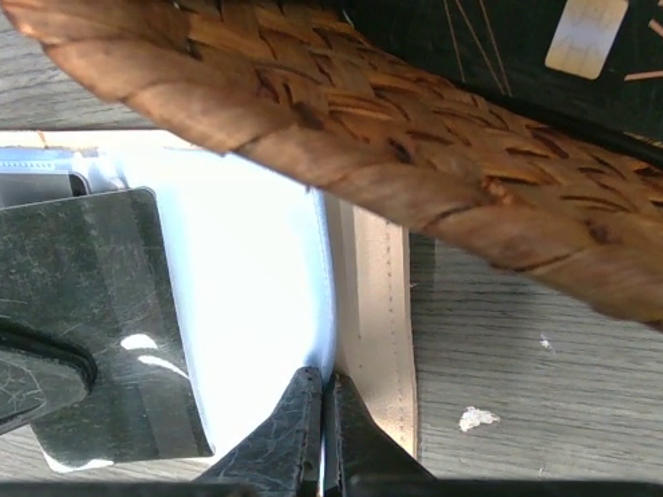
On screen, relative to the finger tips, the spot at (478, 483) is lower.
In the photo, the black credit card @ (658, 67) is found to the right of the gripper.
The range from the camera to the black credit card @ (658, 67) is 83 millimetres.
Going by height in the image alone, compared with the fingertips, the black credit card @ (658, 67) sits higher.
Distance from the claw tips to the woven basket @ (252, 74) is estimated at 103 millimetres.
